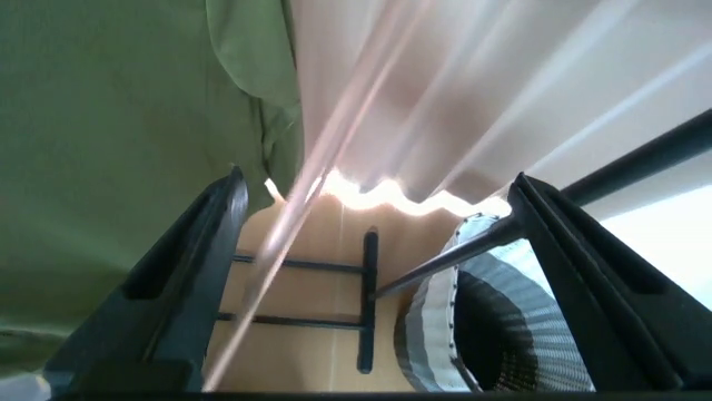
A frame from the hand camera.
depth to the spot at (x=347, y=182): 115.4 cm
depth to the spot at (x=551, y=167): 93.6 cm
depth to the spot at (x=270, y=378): 95.8 cm
